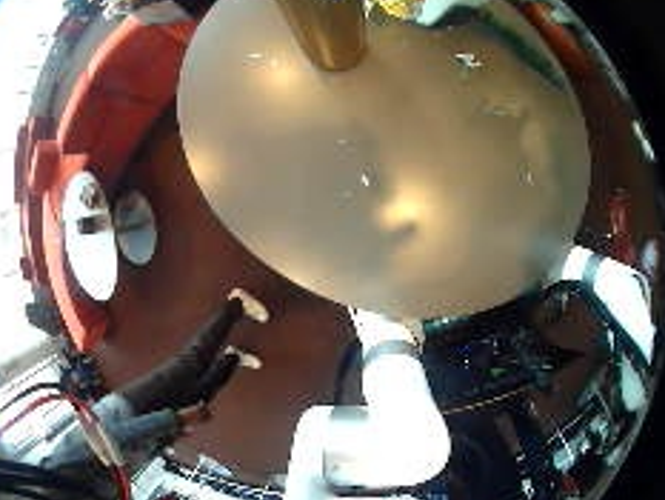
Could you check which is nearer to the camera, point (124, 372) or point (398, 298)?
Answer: Point (398, 298)
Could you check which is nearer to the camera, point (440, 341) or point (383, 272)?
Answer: Point (383, 272)
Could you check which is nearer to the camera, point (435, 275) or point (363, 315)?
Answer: Point (435, 275)
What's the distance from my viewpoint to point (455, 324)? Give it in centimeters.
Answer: 43.5 centimeters
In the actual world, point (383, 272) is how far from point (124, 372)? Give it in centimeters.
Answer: 354.4 centimeters
